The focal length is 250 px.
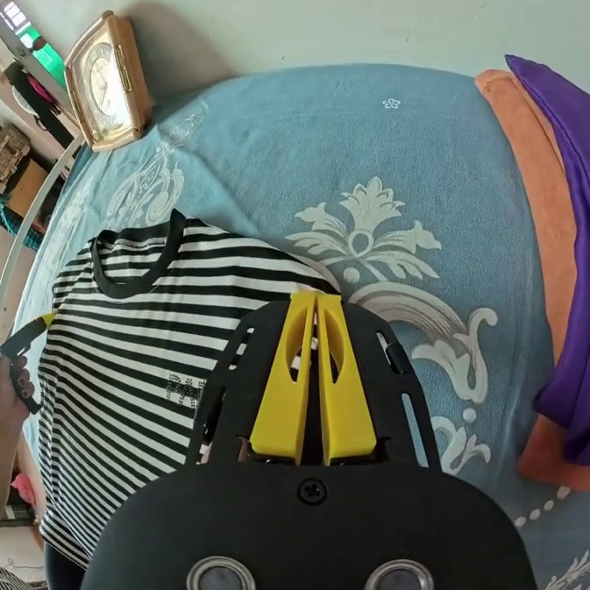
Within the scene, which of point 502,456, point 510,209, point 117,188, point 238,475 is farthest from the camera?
point 117,188

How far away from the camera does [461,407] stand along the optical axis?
0.130 metres

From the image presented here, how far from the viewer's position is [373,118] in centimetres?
22.6

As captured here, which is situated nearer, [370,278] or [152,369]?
[370,278]

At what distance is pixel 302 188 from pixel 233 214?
2.90 inches

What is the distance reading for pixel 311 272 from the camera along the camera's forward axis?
0.619 feet

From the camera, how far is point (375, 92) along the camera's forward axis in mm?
241

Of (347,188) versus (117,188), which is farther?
(117,188)

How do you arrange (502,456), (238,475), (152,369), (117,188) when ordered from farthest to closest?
(117,188) > (152,369) > (502,456) > (238,475)

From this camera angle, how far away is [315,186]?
8.64 inches

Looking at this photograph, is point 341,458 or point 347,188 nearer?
point 341,458

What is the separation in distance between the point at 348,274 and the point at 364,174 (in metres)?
0.101

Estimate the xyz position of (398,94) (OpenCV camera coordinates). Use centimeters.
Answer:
(12.5, -25.2, 22.9)

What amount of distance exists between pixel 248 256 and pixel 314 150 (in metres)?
0.137

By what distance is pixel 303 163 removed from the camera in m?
0.233

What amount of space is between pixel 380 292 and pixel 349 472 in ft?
0.465

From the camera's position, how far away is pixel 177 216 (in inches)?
9.29

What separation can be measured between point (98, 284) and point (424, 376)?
408 millimetres

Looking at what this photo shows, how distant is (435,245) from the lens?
0.168 meters

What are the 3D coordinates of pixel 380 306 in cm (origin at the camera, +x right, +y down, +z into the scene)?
(6.2, 0.8, 16.9)

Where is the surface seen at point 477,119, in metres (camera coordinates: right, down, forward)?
(0.199, -0.197, 0.184)

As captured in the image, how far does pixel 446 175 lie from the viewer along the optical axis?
0.590ft

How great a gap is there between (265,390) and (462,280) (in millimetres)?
160
